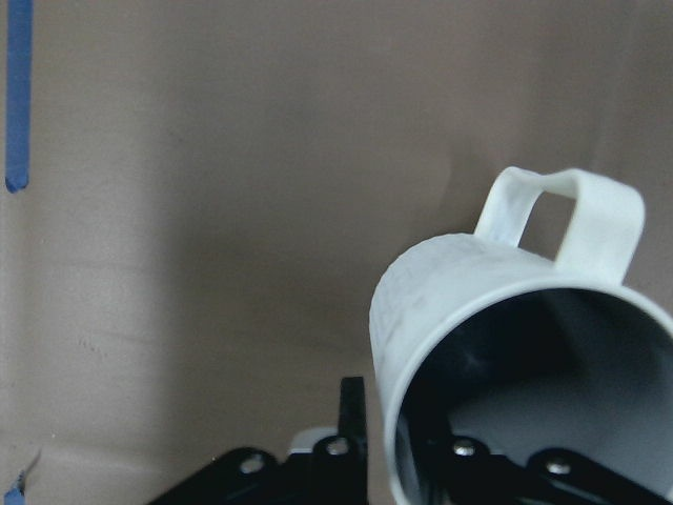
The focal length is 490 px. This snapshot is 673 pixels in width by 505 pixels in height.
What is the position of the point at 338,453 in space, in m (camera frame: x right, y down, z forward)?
(-0.002, 0.044, 0.107)

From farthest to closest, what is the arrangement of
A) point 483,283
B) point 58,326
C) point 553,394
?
1. point 58,326
2. point 553,394
3. point 483,283

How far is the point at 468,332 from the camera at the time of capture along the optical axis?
0.216 m

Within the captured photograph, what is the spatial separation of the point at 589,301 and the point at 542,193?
5.7cm

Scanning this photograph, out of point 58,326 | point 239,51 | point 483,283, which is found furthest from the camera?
point 58,326

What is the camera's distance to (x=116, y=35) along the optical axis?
20.1 centimetres

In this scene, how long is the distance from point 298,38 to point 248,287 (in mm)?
110

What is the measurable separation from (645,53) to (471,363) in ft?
0.496

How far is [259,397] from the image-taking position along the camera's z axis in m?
0.236

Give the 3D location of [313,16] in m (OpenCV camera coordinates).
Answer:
(-0.013, -0.097, 0.202)

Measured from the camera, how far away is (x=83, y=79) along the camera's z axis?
20.5 cm

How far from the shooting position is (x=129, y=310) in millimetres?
226

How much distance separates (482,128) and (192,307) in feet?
0.500

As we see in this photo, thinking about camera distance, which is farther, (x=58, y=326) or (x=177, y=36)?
(x=58, y=326)

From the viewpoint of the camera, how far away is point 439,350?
0.708 ft

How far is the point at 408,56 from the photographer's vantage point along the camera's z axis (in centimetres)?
20.6

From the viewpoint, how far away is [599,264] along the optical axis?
0.166 m

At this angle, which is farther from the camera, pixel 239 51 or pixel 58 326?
pixel 58 326

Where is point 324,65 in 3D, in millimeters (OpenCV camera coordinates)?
(-9, -78, 207)

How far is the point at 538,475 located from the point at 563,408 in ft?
0.302

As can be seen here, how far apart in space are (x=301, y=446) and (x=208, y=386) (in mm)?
138

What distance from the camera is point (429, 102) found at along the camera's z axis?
0.690 feet

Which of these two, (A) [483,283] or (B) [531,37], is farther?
(B) [531,37]
